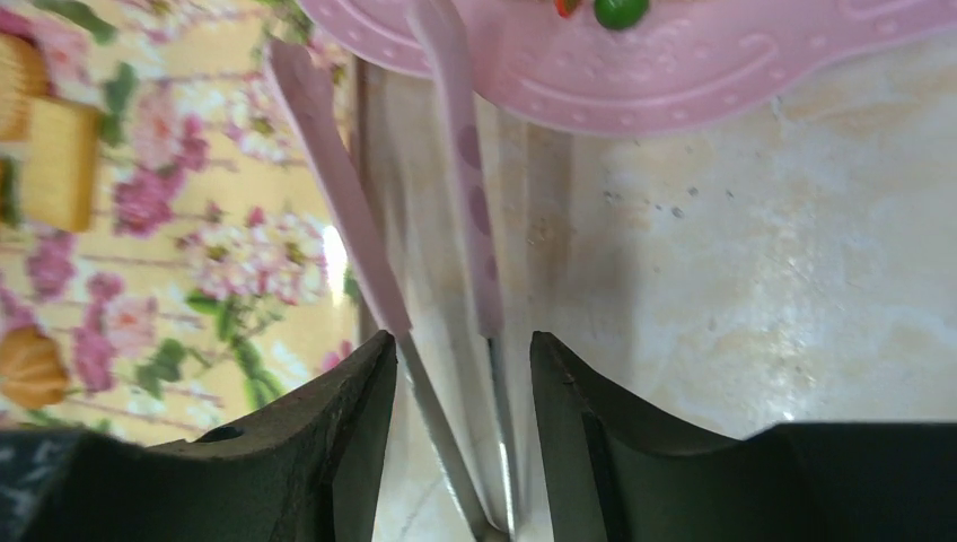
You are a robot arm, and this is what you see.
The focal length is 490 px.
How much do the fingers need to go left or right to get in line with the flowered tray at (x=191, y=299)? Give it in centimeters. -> 12.1 centimeters to the left
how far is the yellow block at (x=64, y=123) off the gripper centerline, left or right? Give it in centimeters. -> 17.7 centimeters to the left
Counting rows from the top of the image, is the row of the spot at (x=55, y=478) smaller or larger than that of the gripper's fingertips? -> larger
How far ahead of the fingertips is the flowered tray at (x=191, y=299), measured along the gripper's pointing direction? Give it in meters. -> 0.047 meters
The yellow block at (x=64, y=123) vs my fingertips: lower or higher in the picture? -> higher
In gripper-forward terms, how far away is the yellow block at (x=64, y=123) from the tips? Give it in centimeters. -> 10.6 centimeters
